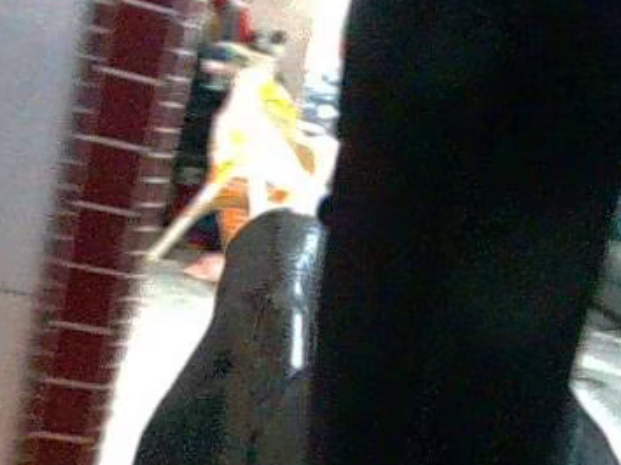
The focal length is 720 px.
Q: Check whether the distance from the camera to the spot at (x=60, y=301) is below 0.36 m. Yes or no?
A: no
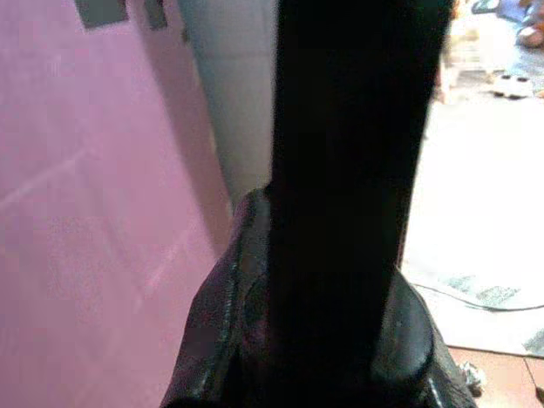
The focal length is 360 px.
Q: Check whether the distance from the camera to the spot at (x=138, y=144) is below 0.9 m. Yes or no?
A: yes
